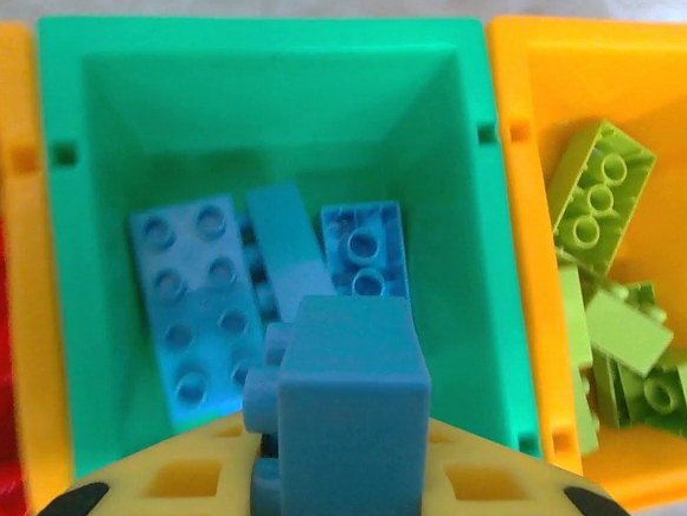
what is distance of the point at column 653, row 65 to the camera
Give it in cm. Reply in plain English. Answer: The point at column 653, row 65 appears at a camera distance of 15.9 cm.
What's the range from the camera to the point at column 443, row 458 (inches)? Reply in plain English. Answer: The point at column 443, row 458 sits 2.8 in from the camera.
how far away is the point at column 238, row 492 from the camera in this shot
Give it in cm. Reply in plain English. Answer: The depth of the point at column 238, row 492 is 6.1 cm.
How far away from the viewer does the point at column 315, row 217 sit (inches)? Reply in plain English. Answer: From the viewpoint of this photo, the point at column 315, row 217 is 7.5 in away.
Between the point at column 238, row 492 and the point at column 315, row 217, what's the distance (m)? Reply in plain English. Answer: distance from the point at column 238, row 492 to the point at column 315, row 217 is roughly 0.138 m
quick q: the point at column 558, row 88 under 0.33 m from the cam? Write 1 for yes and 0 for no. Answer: 1
